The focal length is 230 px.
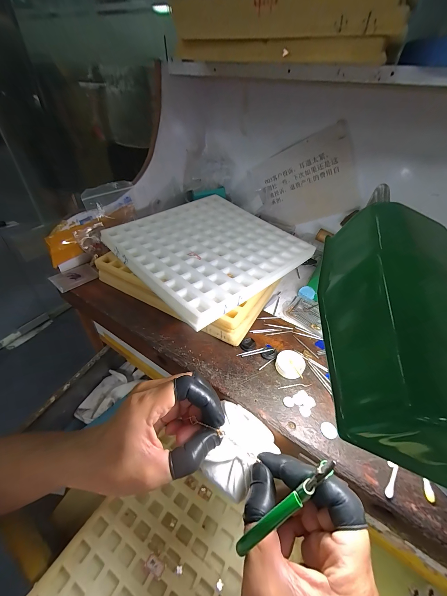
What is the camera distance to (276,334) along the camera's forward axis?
0.32 metres

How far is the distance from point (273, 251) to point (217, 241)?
9.4 cm

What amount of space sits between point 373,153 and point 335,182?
6.9 cm

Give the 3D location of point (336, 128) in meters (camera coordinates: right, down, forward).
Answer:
(0.196, -0.294, 0.399)

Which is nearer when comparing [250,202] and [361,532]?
[361,532]

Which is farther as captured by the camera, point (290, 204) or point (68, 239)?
point (290, 204)

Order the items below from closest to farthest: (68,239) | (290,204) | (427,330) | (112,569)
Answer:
(427,330) < (112,569) < (68,239) < (290,204)

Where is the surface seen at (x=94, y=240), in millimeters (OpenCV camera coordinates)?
(-224, -99, 399)

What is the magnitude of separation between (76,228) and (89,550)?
1.445ft

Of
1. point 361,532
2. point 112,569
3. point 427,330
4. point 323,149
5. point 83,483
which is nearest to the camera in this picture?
point 427,330

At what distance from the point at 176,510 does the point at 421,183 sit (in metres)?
0.63

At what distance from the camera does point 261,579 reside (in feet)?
0.46

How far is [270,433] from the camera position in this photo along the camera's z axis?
234 mm

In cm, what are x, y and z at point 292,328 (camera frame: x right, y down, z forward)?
(9.8, 4.3, 32.5)

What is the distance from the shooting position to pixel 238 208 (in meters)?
0.48

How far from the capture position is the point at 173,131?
563 mm

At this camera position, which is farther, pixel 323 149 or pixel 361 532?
pixel 323 149

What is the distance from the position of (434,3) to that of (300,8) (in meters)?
0.56

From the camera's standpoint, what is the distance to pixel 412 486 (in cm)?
19.7

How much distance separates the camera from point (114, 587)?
0.865 feet

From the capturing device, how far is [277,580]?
0.14 meters

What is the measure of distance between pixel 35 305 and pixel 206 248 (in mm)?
1697

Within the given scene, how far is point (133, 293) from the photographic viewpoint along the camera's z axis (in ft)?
1.16
